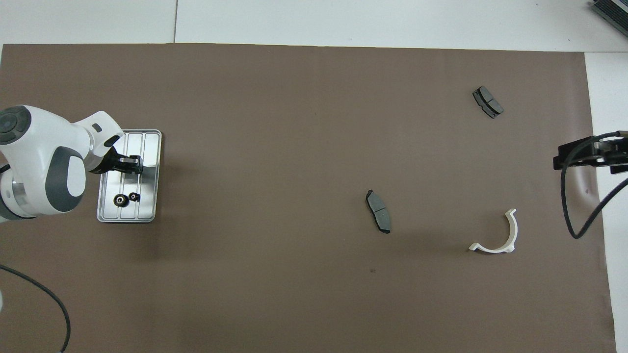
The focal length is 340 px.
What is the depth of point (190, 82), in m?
0.91
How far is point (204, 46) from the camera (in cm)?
92.6
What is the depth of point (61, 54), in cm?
92.9
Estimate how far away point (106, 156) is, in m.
0.70
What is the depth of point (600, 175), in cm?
88.7
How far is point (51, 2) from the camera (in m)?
0.96
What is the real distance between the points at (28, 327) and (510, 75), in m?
1.40
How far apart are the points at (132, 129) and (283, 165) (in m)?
0.41
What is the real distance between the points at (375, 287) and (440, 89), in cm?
55.8
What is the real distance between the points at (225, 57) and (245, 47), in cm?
6.0
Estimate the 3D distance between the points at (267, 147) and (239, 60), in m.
0.26
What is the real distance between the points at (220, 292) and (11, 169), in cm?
49.7
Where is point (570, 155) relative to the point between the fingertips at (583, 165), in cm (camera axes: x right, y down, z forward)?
-6.0, -1.3, -5.1
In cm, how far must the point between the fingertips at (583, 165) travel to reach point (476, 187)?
34.2
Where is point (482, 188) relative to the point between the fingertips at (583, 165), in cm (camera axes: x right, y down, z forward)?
0.6, 4.9, 34.1
